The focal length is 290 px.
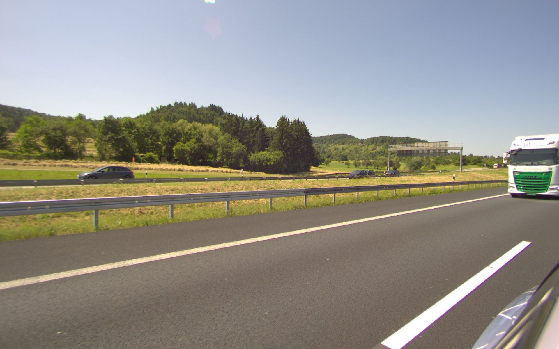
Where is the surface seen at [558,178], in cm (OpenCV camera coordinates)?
(1627, 42, 1663)

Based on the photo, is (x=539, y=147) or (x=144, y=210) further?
(x=539, y=147)

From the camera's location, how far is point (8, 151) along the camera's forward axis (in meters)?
44.9

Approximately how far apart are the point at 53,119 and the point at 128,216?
187ft

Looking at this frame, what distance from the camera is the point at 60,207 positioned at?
7.05 meters

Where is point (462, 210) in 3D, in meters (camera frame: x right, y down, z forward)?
(7.21, 1.46, 11.17)

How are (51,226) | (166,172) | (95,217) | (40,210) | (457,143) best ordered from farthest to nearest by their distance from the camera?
(457,143), (166,172), (95,217), (51,226), (40,210)

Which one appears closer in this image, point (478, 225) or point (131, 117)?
point (478, 225)

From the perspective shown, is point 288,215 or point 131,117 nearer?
point 288,215

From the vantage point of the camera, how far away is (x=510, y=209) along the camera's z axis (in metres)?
11.8

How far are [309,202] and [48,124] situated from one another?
55911mm

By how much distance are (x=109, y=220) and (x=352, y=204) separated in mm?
9452

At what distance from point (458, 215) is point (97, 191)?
1325 centimetres

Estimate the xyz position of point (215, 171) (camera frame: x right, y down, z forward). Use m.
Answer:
(-13.30, 0.11, 63.58)

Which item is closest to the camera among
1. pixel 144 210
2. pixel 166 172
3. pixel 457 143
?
pixel 144 210

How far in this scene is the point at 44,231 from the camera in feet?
22.3

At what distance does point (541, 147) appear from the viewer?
56.7ft

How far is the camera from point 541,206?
12.9m

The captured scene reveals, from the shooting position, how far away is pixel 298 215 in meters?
9.77

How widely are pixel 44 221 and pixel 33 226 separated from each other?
3.22 ft

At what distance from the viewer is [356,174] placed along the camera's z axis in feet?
141

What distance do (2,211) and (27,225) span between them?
1.72 m

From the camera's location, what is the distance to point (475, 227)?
7.79m
